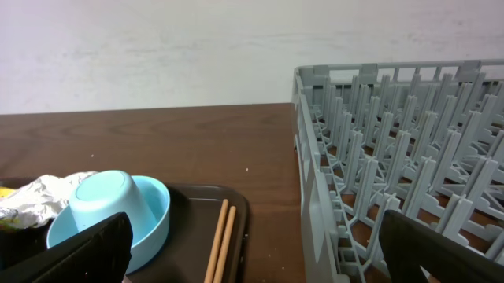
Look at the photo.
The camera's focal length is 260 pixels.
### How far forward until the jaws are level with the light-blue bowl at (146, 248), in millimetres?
106mm

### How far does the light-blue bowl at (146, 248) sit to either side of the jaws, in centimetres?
10.0cm left

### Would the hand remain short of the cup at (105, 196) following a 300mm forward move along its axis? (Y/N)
N

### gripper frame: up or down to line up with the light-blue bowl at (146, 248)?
down

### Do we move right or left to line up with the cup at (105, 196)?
left

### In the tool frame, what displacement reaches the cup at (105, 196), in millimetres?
133mm left, 73mm down and 119mm forward

